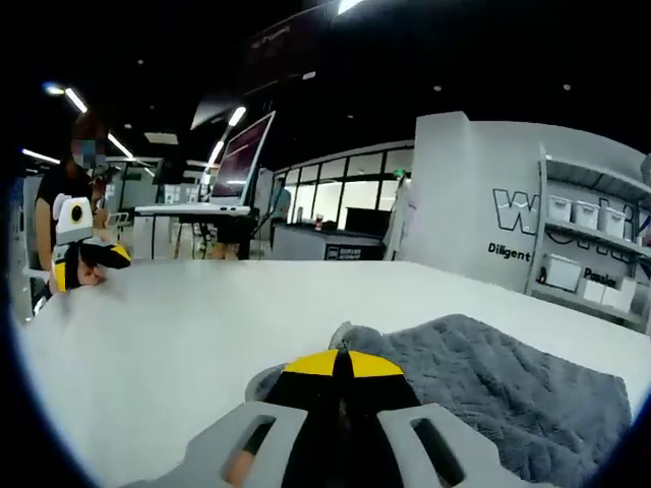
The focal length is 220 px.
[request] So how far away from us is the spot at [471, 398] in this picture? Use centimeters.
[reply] 12.3 cm
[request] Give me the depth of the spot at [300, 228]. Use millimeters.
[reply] 2605 mm
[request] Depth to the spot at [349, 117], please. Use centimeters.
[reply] 303.6 cm
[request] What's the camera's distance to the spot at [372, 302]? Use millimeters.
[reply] 383 mm
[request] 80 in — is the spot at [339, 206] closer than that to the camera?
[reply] no
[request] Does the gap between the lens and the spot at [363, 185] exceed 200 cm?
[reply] yes
